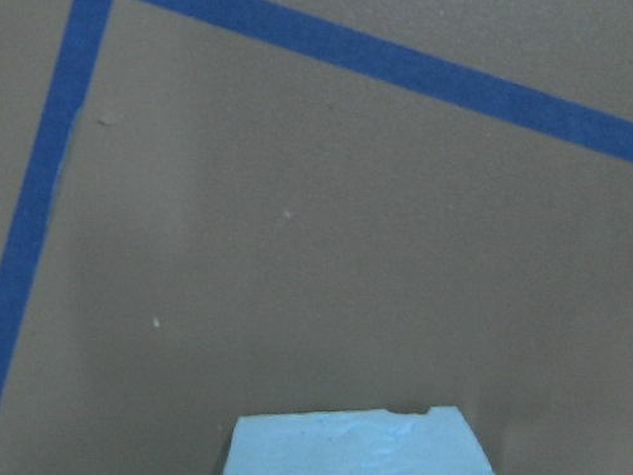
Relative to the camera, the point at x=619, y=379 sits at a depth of 15.6 centimeters.
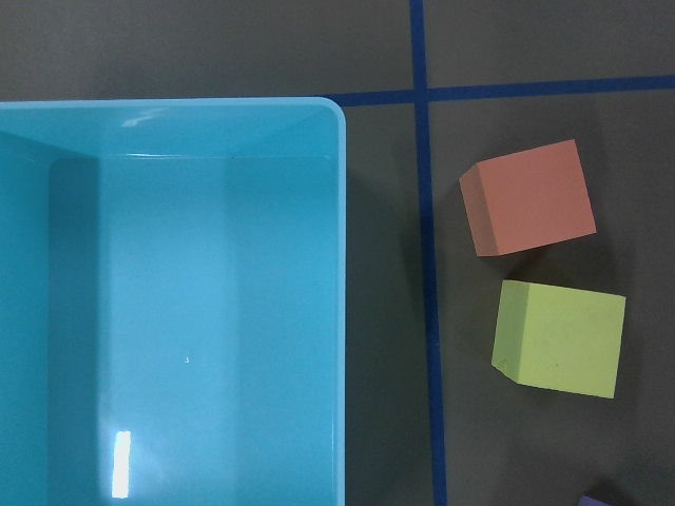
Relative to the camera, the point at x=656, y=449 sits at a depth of 35.6 centimeters.
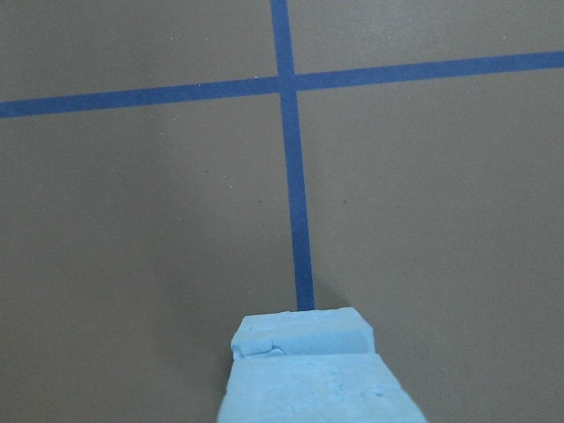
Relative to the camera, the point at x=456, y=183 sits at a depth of 23.2 centimeters.
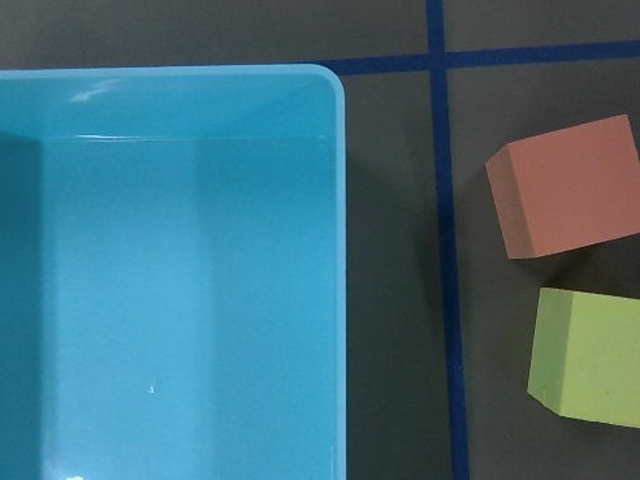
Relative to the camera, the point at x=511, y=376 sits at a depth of 35.7 centimeters.
